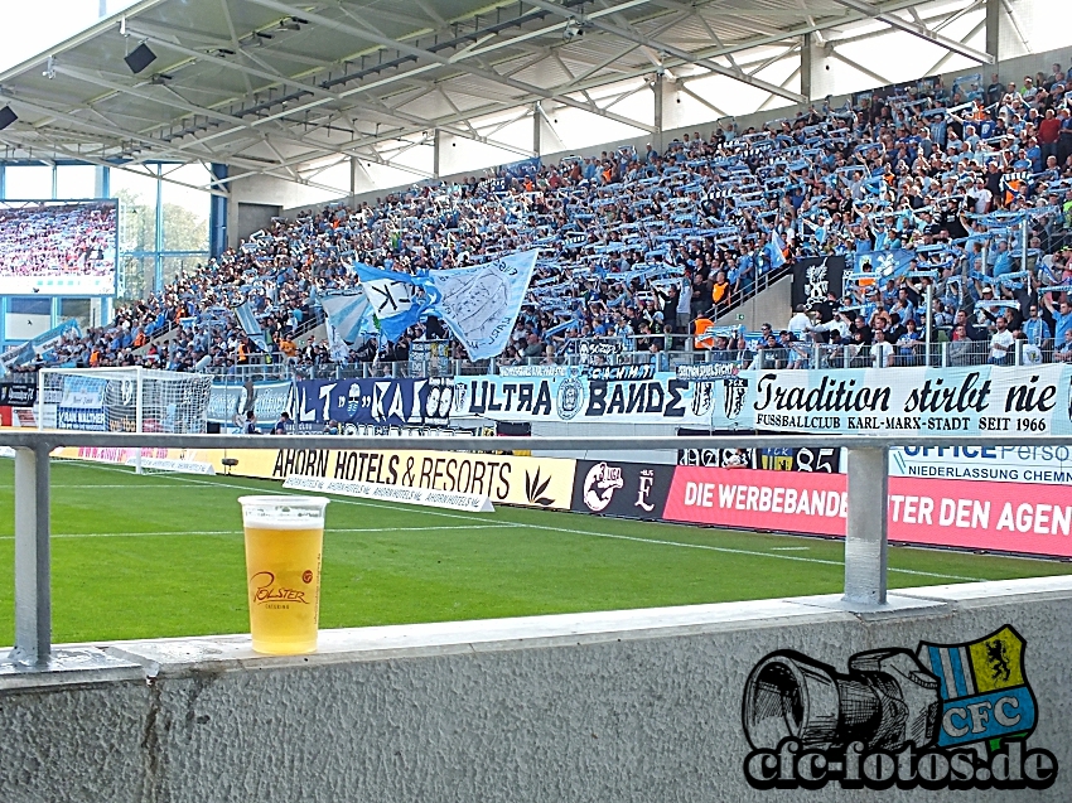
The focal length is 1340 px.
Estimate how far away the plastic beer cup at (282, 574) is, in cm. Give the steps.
Endpoints: (282, 495), (282, 655)
Physical size ≈ 34.3 cm
Apparent size = 655 - 495 = 160 px
Distance from the camera = focal length · physical size / apparent size = 1340 · 34.3 / 160 = 287.3 cm
